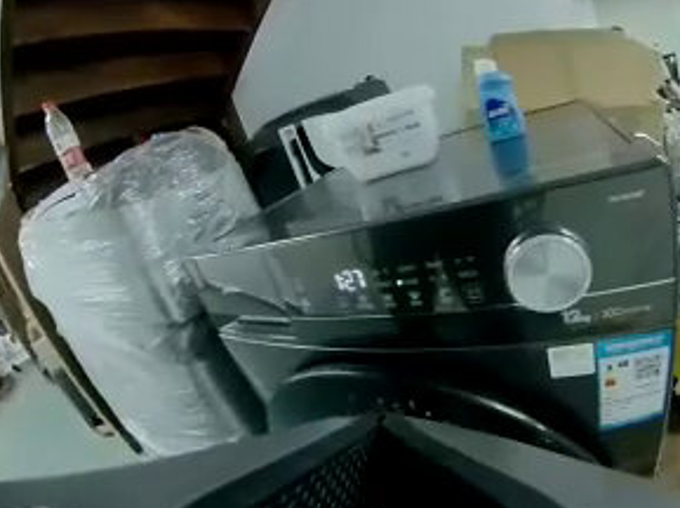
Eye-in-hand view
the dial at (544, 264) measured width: 6.4 centimetres
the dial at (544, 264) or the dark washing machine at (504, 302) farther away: the dark washing machine
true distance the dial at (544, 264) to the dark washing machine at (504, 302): 5.4 centimetres
